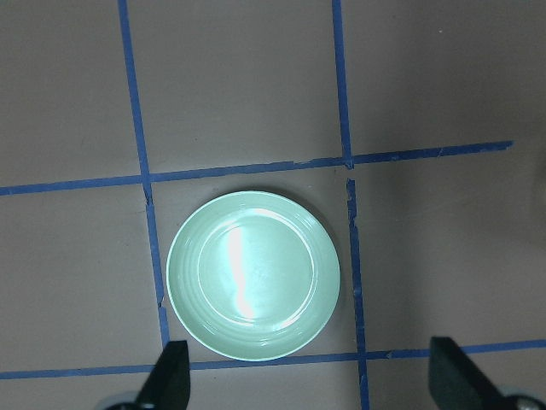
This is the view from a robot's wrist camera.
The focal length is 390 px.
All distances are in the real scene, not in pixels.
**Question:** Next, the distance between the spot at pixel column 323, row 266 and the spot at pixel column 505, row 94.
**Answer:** It's about 28.6 centimeters.

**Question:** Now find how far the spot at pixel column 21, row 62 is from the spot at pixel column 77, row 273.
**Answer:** Close to 26.3 centimeters.

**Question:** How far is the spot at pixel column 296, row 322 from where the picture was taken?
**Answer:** Around 48.0 centimeters.

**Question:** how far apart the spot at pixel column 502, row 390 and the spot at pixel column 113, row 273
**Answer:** That's roughly 50.5 centimeters.

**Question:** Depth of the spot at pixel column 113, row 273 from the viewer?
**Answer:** Maybe 49.4 centimeters.

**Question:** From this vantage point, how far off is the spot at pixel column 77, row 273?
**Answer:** Roughly 49.6 centimeters from the viewpoint.

